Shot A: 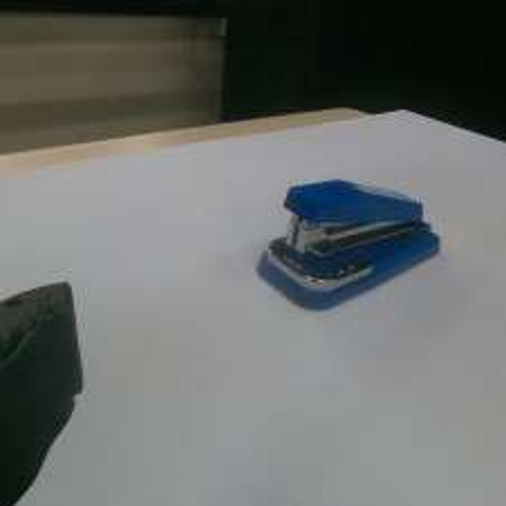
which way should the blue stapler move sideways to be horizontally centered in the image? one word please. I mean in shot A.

left

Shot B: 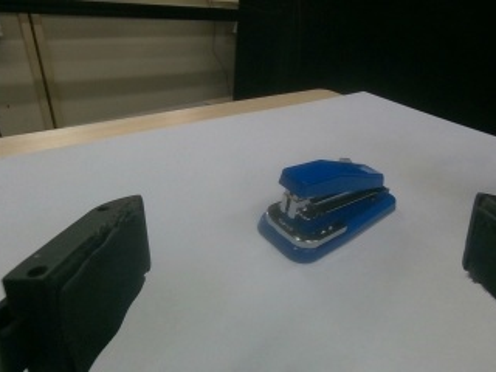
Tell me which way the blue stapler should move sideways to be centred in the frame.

left

